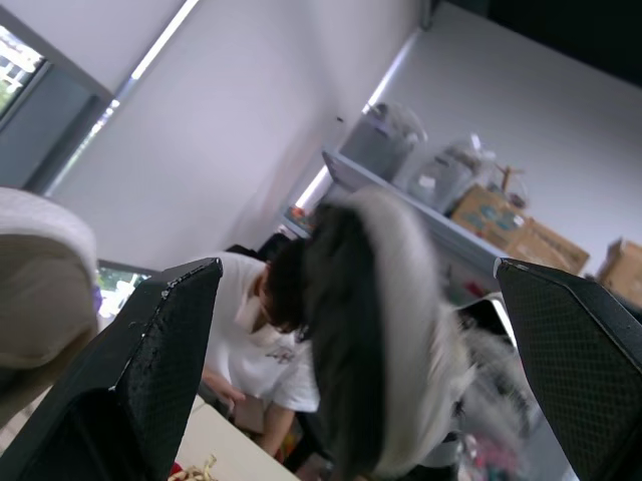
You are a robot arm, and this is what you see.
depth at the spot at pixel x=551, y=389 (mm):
79
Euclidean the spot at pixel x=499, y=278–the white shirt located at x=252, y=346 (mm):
1020
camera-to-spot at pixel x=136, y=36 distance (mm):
1014
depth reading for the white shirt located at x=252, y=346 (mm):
1061
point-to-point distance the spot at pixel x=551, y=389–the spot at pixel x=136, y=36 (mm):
1210
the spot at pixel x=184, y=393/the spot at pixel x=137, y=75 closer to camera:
spot at pixel x=184, y=393
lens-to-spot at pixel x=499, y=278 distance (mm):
107
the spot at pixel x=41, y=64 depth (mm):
927
